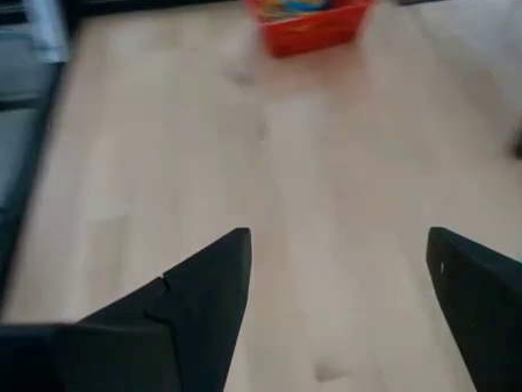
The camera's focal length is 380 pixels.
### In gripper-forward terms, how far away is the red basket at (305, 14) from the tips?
around 39.4 centimetres

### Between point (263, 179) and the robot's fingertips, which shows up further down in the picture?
the robot's fingertips

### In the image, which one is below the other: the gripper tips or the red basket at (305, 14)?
the gripper tips

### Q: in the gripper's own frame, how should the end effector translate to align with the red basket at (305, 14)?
1.6 centimetres to the left / 8.3 centimetres up

